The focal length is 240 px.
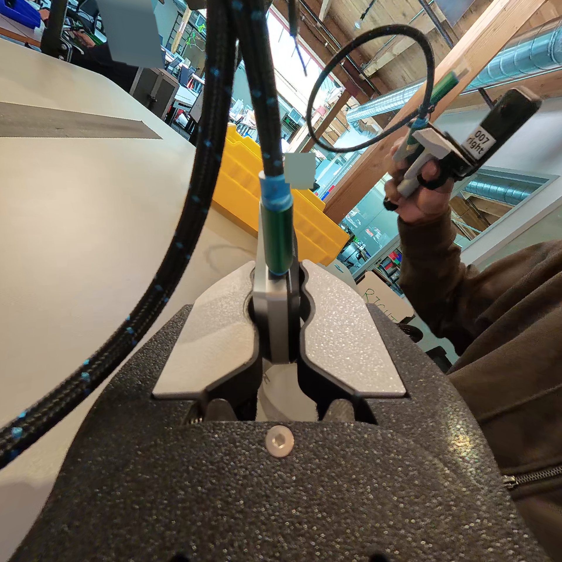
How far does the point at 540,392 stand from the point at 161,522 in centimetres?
37.2

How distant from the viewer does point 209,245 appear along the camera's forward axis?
297 mm

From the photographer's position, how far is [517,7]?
4.029ft

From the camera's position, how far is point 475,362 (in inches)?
12.32

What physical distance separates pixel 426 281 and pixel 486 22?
1.828 meters

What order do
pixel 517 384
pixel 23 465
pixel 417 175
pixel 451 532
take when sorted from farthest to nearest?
pixel 417 175
pixel 517 384
pixel 23 465
pixel 451 532

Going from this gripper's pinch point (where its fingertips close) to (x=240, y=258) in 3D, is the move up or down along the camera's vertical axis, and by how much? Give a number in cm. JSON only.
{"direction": "up", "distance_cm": 2.2}

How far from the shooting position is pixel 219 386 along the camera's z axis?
65mm

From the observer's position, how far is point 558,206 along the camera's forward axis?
5.708 feet

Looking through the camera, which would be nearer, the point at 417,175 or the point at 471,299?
the point at 417,175

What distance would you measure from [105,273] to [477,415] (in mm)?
414

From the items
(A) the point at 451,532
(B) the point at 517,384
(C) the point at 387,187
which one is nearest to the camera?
(A) the point at 451,532

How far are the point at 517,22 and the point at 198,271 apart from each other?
7.114 feet

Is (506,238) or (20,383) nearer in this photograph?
(20,383)

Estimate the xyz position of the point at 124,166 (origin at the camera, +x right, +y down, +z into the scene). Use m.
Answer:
(-0.196, -0.143, 0.296)

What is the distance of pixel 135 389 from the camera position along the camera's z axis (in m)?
0.064

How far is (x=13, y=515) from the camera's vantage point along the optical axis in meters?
0.083

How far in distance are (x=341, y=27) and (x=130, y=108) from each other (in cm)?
613.9

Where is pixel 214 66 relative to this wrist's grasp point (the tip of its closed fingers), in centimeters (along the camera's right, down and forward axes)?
(-1.3, -3.5, -9.5)

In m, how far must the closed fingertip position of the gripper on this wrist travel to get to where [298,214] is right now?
0.284

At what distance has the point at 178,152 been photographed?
467 millimetres

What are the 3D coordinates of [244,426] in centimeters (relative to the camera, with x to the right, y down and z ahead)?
(-0.8, 3.2, 5.2)

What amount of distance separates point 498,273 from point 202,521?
1.758 feet

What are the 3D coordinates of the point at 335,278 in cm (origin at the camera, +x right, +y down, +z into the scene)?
(2.5, -0.1, 10.9)

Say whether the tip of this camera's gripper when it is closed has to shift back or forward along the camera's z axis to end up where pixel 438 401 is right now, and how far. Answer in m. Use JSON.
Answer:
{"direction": "back", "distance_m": 0.083}

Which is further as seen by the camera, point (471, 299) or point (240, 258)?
point (471, 299)

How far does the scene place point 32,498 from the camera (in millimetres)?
87
